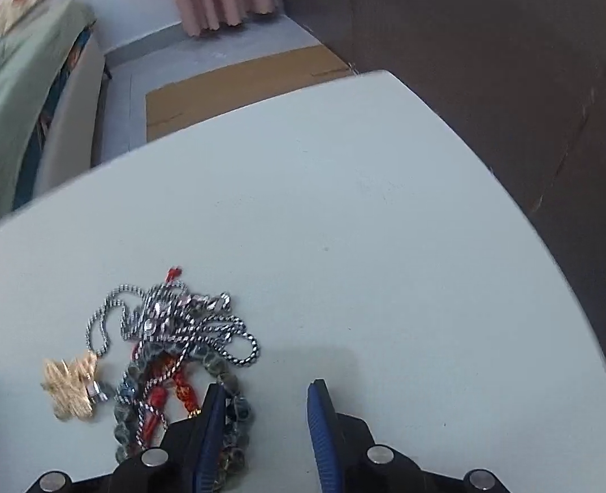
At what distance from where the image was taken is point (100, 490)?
0.188ft

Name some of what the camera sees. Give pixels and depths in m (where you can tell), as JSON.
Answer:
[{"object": "dark bead bracelet", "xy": [234, 424]}, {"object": "gold pendant", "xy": [70, 388], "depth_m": 0.126}]

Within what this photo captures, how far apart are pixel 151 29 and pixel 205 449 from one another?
176.2 cm

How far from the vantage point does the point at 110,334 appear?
0.141 m

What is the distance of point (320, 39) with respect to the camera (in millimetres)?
1199

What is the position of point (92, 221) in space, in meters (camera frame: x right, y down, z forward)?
(-0.124, -0.019, 0.180)

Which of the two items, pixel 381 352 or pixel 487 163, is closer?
pixel 381 352

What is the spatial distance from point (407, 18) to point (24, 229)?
2.778 ft

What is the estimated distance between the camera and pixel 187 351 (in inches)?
5.23

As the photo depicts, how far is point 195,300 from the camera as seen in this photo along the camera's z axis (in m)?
0.146

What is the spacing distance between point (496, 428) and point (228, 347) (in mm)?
114

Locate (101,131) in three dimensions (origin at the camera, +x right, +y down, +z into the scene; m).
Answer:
(-0.680, -0.431, 1.022)

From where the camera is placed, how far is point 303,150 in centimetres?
19.1

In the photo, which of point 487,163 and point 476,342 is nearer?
point 476,342

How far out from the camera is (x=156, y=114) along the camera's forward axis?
1.032 m

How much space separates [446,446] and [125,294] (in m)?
0.158

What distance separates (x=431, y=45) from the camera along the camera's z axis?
0.642 metres

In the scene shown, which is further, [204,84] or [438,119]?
[204,84]
